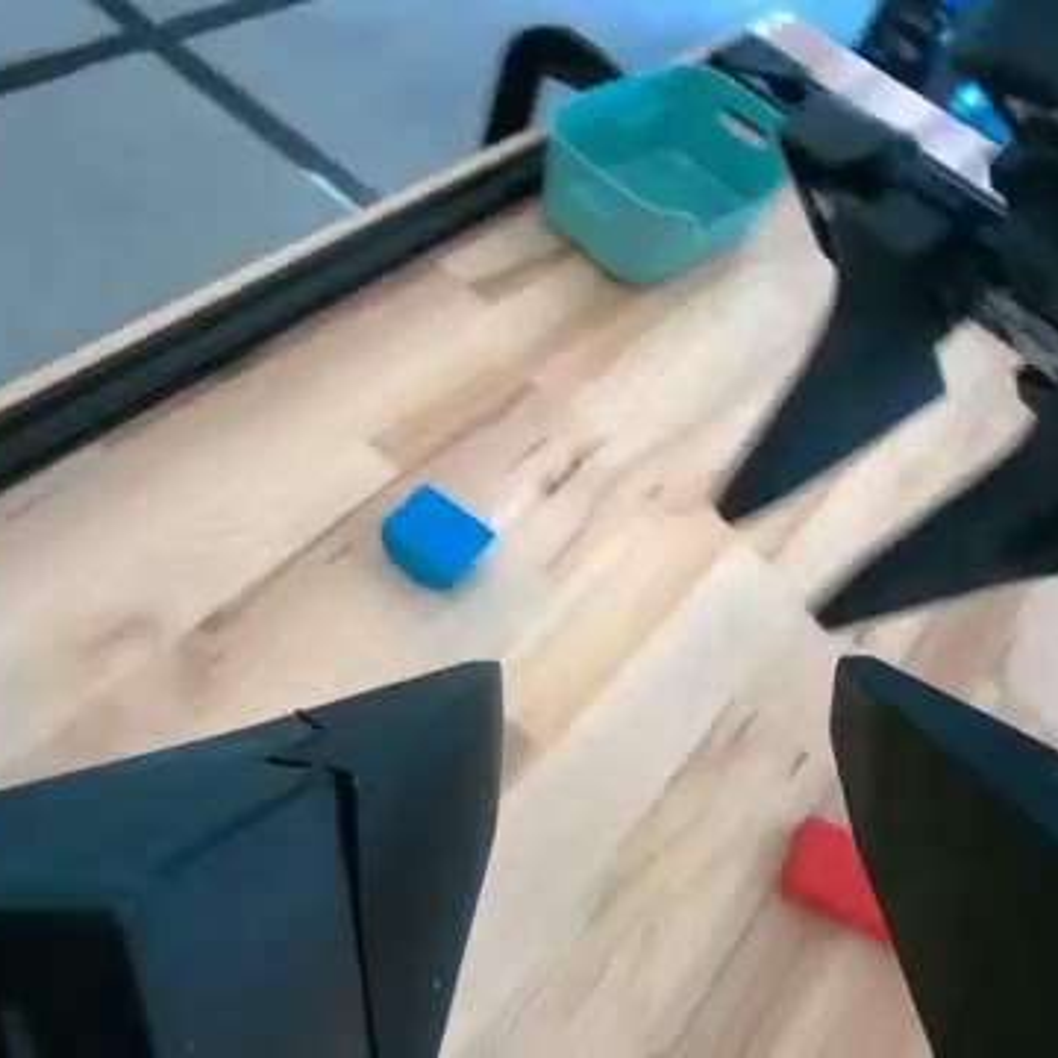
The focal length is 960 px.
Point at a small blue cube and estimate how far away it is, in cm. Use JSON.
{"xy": [436, 542], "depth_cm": 39.2}
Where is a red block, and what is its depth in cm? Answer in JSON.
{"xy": [821, 880], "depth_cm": 35.9}
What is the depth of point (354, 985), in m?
0.06
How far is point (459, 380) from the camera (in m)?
0.47
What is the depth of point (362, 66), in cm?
213.2
